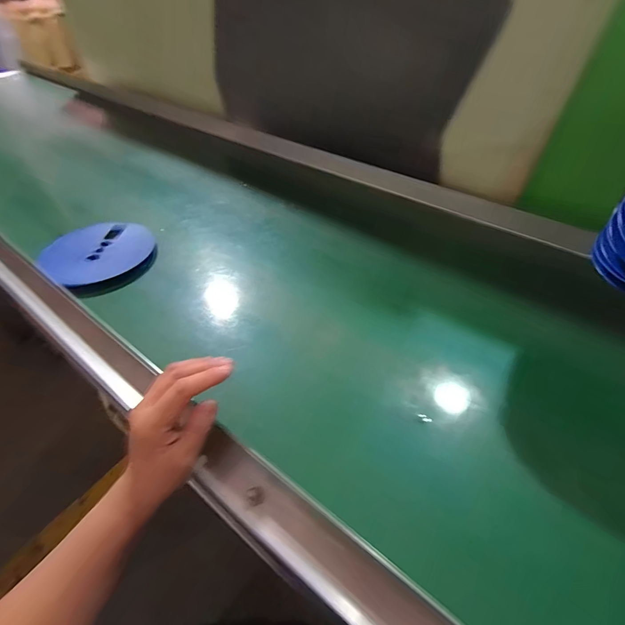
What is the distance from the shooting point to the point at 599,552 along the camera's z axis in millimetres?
324

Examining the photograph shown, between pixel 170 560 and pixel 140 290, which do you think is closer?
pixel 140 290

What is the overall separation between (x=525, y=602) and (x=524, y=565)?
0.03m

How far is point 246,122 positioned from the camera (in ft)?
3.48

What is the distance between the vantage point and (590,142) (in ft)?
2.27

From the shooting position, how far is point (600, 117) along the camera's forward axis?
2.217 feet

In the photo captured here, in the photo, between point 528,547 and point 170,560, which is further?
point 170,560

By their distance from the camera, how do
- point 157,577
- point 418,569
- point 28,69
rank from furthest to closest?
point 28,69 > point 157,577 > point 418,569

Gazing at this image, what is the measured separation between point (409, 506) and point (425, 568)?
0.223 feet

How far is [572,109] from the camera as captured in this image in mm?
690

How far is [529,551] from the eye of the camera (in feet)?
1.19

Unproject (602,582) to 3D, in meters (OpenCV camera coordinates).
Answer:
(0.279, 0.260, 0.313)

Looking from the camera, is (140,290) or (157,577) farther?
(157,577)

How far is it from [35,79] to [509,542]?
2162 millimetres

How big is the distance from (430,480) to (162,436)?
364mm

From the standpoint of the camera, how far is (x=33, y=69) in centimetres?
130.9

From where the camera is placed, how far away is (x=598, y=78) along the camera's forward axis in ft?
2.14

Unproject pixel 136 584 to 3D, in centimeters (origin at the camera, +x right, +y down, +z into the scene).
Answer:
(-37.7, 58.1, 69.4)

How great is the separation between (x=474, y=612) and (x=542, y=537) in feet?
0.38

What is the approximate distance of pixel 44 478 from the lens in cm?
164.4

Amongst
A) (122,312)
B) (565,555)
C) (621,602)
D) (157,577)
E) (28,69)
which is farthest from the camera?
(28,69)

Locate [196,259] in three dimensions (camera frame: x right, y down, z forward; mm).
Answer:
(-192, -87, 538)

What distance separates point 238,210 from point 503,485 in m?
0.64
